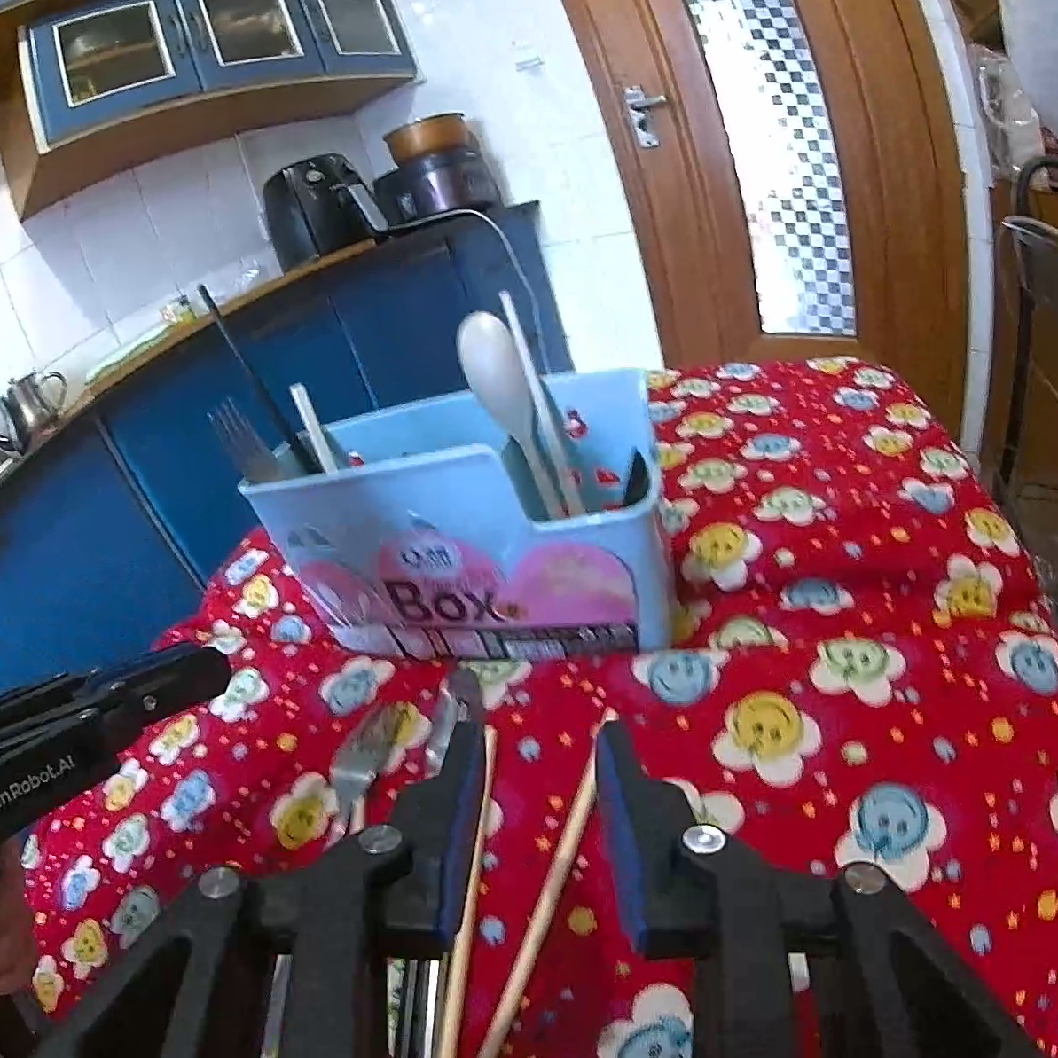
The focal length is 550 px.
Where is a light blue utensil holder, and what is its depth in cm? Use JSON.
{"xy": [419, 550], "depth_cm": 21.9}
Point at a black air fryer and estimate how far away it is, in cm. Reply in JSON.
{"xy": [320, 210], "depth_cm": 89.9}
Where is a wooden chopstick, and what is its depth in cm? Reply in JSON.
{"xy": [581, 806], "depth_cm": 18.2}
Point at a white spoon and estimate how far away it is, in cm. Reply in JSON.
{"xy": [488, 350], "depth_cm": 21.4}
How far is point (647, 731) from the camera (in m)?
0.201
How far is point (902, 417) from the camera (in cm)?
31.7
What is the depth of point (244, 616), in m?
0.362
